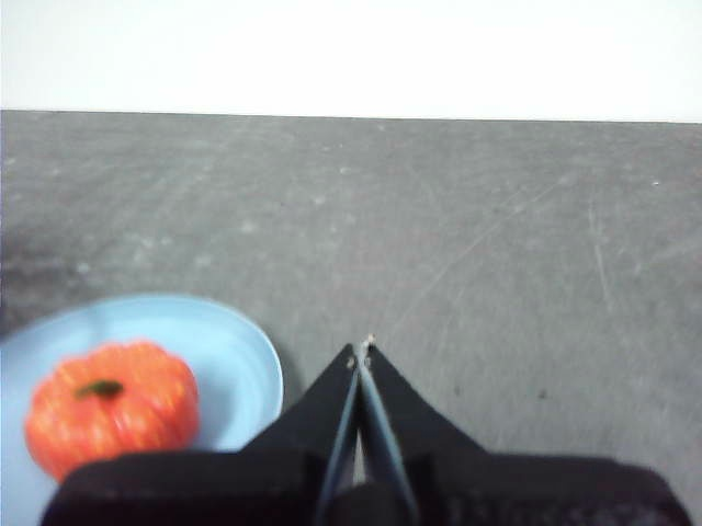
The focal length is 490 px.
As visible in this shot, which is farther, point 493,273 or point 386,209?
point 386,209

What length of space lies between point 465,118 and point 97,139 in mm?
519

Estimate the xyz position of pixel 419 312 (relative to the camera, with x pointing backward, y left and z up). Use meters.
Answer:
(-0.377, -0.046, -0.039)

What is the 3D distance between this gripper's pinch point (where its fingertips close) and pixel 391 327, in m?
0.233

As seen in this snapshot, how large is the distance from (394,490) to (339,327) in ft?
0.935

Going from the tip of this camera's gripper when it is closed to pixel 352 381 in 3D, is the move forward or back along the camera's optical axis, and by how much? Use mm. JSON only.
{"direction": "back", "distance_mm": 28}

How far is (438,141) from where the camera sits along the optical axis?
2.174 feet

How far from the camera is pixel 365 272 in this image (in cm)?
42.0

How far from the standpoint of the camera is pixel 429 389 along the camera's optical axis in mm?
316

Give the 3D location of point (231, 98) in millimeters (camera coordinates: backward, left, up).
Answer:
(-752, 194, 248)

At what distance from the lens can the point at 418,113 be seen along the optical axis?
2.439 ft

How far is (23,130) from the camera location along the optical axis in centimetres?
70.3

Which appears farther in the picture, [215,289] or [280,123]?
[280,123]

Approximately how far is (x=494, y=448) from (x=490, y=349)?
0.080m

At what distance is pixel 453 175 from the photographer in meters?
0.575

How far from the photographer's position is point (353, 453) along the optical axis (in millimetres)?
112

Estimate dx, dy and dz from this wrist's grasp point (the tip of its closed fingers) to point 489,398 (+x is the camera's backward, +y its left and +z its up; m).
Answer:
(-0.177, -0.082, -0.060)

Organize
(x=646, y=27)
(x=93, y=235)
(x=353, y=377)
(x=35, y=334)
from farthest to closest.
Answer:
(x=646, y=27), (x=93, y=235), (x=35, y=334), (x=353, y=377)

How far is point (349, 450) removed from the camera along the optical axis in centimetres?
10.6

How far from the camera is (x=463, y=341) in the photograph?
352mm

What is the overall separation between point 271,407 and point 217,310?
3.63 inches

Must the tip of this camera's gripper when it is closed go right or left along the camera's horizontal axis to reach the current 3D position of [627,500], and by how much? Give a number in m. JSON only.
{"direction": "right", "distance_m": 0.029}

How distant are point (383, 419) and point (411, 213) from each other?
1.387 feet

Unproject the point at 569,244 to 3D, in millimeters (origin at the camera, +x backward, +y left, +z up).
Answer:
(-451, -191, 15)

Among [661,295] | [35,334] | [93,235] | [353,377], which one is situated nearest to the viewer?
[353,377]

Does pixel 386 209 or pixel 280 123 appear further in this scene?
pixel 280 123

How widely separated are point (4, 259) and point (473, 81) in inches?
23.85
